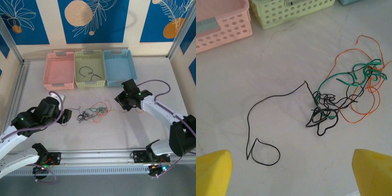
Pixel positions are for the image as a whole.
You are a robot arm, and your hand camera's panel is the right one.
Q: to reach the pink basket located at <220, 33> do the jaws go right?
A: No
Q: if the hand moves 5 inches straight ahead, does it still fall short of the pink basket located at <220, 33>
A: Yes
